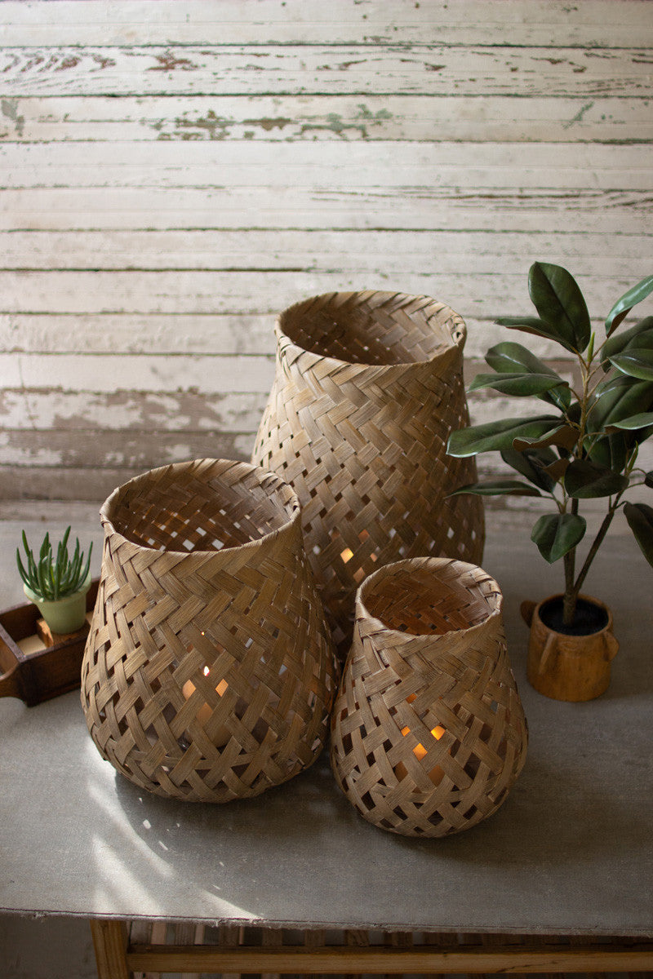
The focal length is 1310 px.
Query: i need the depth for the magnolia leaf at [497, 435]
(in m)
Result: It's about 1.62 metres away.
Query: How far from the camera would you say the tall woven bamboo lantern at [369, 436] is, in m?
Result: Around 1.64 metres.
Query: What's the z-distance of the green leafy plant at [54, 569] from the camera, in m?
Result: Roughly 1.79 metres.
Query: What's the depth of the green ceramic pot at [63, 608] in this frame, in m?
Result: Around 1.77 metres.
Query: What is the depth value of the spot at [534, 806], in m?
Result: Depth: 1.61 metres.
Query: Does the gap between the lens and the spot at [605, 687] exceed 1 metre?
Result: Yes.
